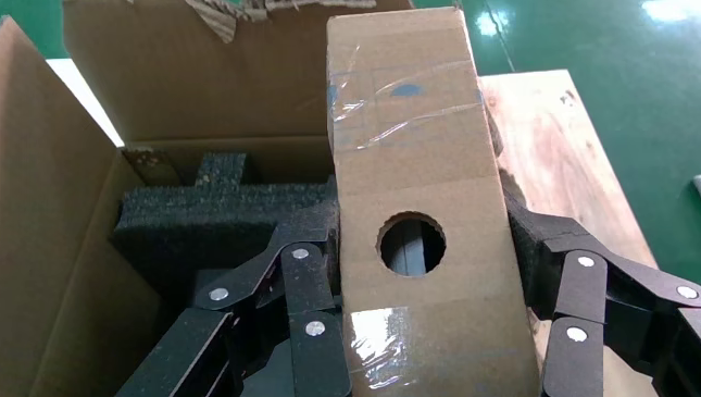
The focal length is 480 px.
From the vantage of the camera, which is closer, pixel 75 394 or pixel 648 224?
pixel 75 394

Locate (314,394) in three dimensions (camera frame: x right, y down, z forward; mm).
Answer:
(-6, 33, 81)

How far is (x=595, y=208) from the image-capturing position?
3.704 feet

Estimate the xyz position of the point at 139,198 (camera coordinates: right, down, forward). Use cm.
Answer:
(-17.7, 0.0, 41.6)

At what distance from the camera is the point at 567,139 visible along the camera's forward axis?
1235 millimetres

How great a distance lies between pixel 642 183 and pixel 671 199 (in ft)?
0.28

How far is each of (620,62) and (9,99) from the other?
1670mm

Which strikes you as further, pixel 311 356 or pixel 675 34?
pixel 675 34

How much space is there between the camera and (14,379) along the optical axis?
31.4 cm

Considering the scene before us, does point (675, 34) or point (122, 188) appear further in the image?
point (675, 34)

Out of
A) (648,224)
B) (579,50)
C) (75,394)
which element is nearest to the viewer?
(75,394)

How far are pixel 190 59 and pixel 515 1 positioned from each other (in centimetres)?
154.3

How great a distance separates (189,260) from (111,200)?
8.3 cm

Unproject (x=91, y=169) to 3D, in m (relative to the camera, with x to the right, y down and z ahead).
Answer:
(-0.207, -0.024, 0.397)

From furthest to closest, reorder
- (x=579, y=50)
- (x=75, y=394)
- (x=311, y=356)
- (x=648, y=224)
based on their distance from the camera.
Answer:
(x=579, y=50), (x=648, y=224), (x=75, y=394), (x=311, y=356)

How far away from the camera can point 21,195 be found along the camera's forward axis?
32.4 cm

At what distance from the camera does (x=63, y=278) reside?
0.36m

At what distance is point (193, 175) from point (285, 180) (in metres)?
0.09

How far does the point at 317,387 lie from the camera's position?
0.08 metres

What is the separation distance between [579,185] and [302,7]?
3.417ft

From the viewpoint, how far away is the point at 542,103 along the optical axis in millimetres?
1297

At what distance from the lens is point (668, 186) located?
1.26 metres

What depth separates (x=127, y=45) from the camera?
35.7 centimetres
